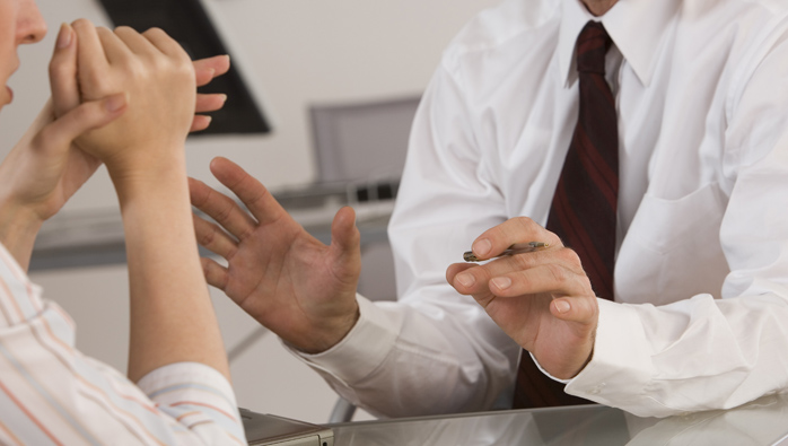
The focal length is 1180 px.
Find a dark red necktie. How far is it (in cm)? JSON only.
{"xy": [581, 201], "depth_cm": 127.6}
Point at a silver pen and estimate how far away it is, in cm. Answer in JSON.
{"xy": [509, 251], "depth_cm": 98.8}
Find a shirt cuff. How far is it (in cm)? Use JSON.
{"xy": [615, 360], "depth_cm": 101.4}
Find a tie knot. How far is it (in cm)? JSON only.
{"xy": [593, 47], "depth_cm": 130.4}
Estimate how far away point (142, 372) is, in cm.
78.9
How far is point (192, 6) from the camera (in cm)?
174.5
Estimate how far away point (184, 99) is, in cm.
84.6
